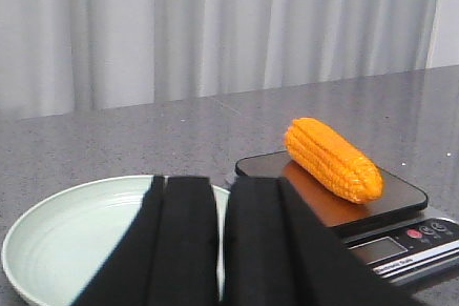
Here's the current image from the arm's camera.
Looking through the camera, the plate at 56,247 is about 0.415 metres away.
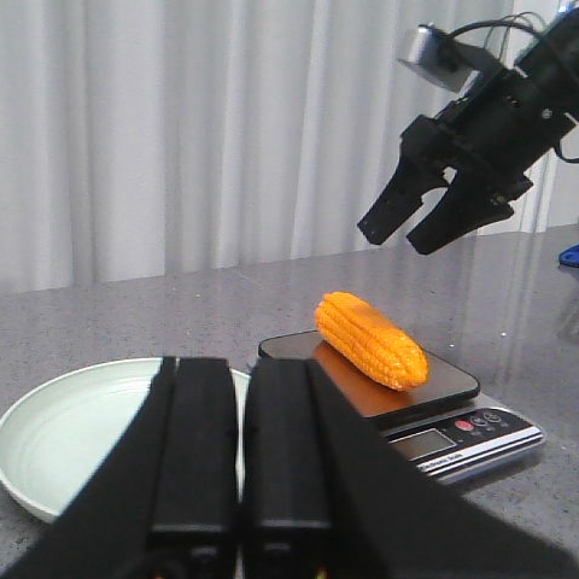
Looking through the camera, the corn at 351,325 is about 0.479 metres away.
